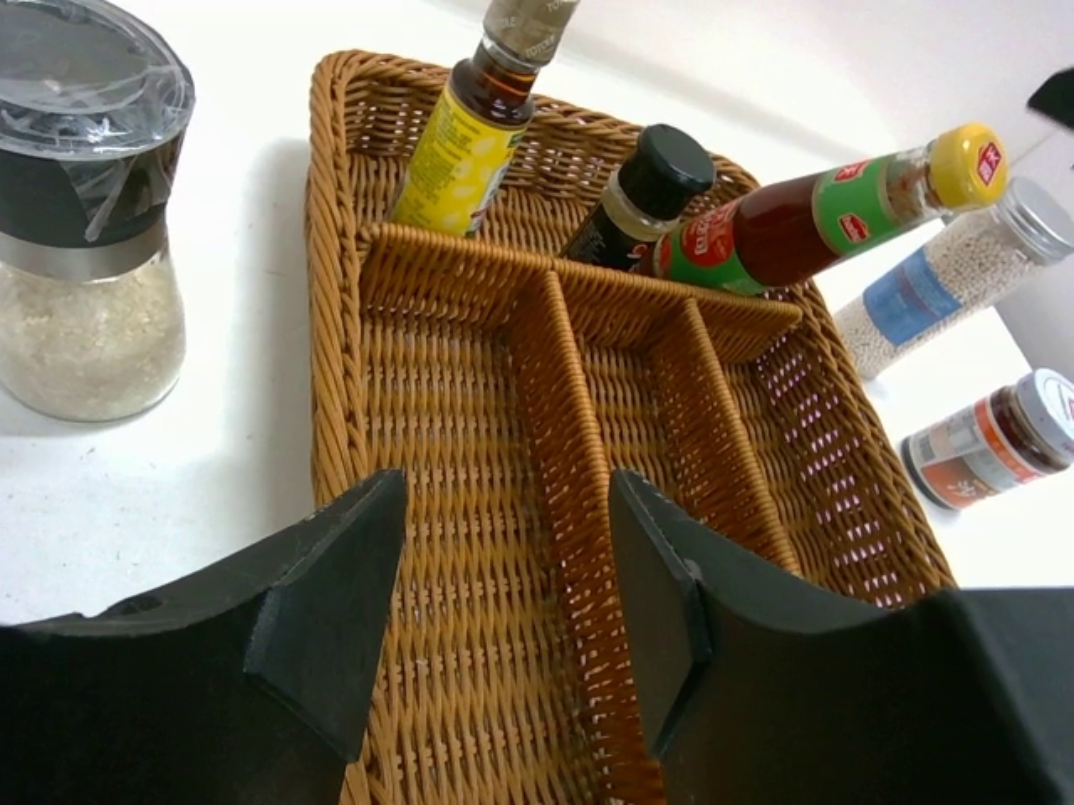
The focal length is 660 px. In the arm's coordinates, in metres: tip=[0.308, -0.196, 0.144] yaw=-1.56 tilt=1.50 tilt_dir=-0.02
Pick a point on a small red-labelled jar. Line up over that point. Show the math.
Small red-labelled jar: pixel (1001, 441)
Where the gripper would land: (362, 632)
Error right in the picture ~ 0.365 m
Error up in the picture ~ 0.147 m
Picture right, in the arm's axes = (cos(yaw), sin(yaw)) = (cos(-1.56), sin(-1.56)) = (0.011, -1.000)
Picture up, in the arm's axes = (-sin(yaw), cos(yaw)) = (1.000, 0.011)
Move = error right * picture right + error up * picture up = 0.365 * (0.011, -1.000) + 0.147 * (1.000, 0.011) = (0.151, -0.363) m
Goal = tip + move = (0.308, -0.196) + (0.151, -0.363) = (0.459, -0.559) m
Distance to move = sqrt(0.151**2 + (-0.363)**2) = 0.393 m
Already lined up (within 0.02 m)? 0.393 >= 0.02, so no
